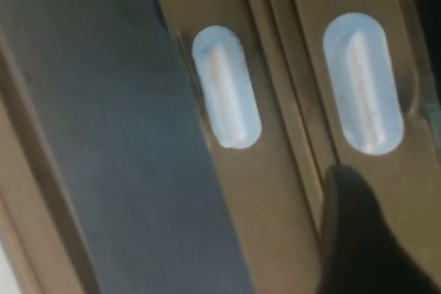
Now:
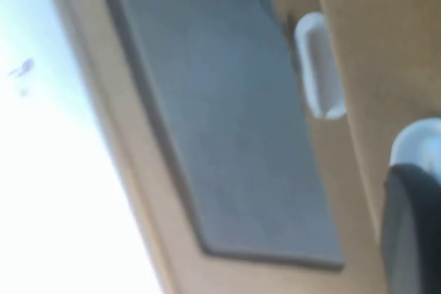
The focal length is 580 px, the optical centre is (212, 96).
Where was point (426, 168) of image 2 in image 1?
moved
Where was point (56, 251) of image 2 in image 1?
out of view
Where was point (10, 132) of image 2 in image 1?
out of view
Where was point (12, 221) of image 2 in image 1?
out of view
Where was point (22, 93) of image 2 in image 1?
out of view
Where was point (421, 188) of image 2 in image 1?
on the gripper
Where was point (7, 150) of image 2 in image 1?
out of view
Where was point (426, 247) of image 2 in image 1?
on the gripper
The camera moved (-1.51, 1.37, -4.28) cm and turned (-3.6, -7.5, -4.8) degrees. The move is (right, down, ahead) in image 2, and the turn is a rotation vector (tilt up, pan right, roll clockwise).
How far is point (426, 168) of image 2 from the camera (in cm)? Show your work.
Match in image 1: it moved, so can't triangulate
Depth: about 11.1 cm
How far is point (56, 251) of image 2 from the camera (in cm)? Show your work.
Match in image 1: out of view, so can't triangulate
Depth: about 26.3 cm
